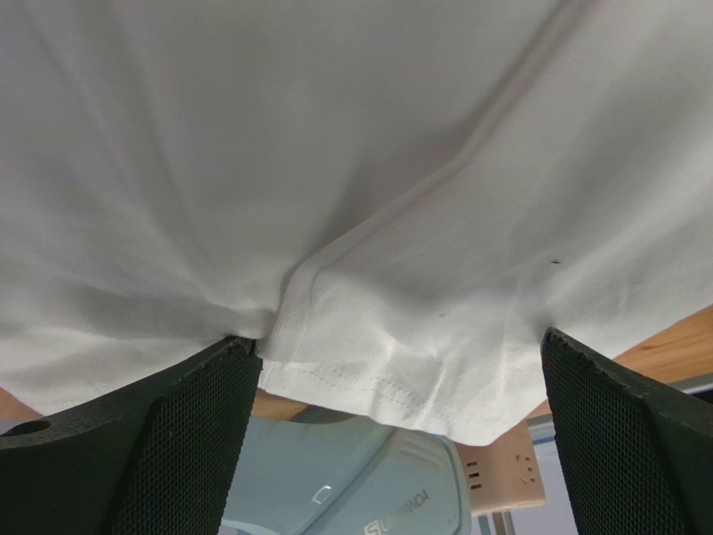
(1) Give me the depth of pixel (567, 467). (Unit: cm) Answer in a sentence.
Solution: Measured from the camera, pixel (567, 467) is 11.6 centimetres away.
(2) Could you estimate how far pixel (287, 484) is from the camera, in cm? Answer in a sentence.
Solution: The camera sees pixel (287, 484) at a depth of 18.1 centimetres.
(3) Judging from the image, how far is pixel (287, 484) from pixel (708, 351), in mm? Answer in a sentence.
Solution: The Euclidean distance from pixel (287, 484) to pixel (708, 351) measures 198 millimetres.
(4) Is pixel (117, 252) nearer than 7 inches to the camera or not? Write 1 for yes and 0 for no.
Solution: 1
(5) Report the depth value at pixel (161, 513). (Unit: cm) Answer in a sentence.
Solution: The estimated depth of pixel (161, 513) from the camera is 8.9 centimetres.
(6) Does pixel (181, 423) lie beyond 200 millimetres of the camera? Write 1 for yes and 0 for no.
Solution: 0
